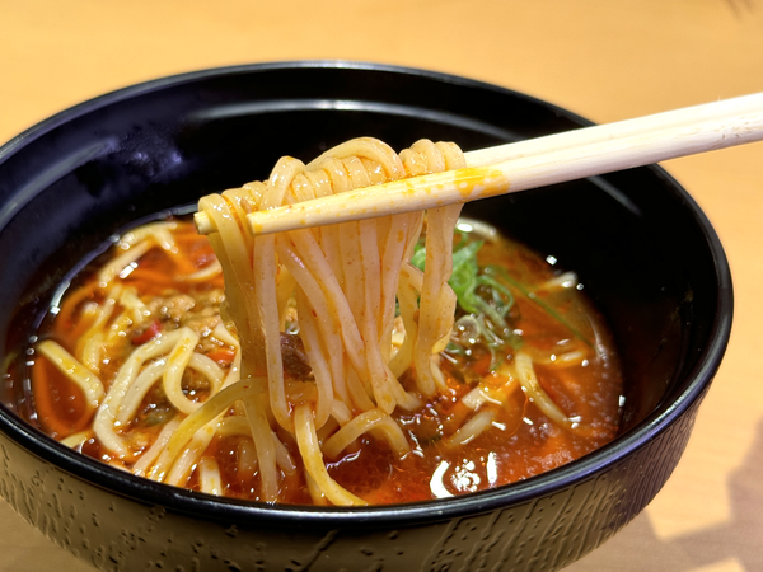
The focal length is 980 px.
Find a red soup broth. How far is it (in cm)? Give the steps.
Position in the image: (429, 429)
Edge pixels: (27, 362), (617, 393)
Size in the image = sqrt((617 - 27)^2 + (393 - 362)^2) = 591 px
Physical size ≈ 12.7 cm
Distance from the camera = focal length * physical size / size in the image = 980 * 12.7 / 591 = 21.1 cm
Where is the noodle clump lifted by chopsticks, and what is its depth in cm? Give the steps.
Position in the image: (333, 309)
Edge pixels: (275, 500), (371, 139)
Size in the image = sqrt((371 - 275)^2 + (500 - 139)^2) = 374 px
Physical size ≈ 6.9 cm
Distance from the camera = focal length * physical size / size in the image = 980 * 6.9 / 374 = 18.1 cm
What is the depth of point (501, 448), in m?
0.198
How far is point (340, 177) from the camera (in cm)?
16.9
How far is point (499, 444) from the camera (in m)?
0.199
